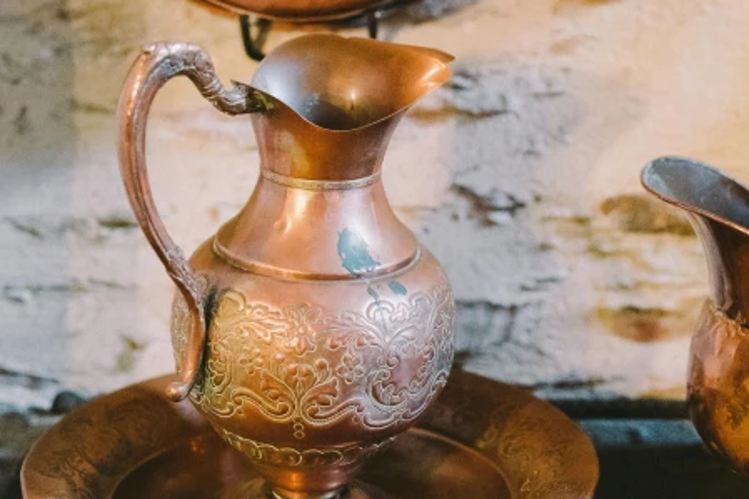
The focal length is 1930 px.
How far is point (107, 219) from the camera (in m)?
1.455
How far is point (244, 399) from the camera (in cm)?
119.1
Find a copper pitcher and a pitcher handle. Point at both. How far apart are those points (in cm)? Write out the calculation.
Copper pitcher: pixel (304, 299), depth ≈ 118.7 cm
Pitcher handle: pixel (140, 194), depth ≈ 117.9 cm
Offset across the image ≈ 11.9 cm
Depth offset = 118.7 - 117.9 = 0.8 cm
Distance = √(offset across the image² + depth offset²) = √(11.9² + 0.8²) = 11.9 cm
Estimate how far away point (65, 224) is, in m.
1.457
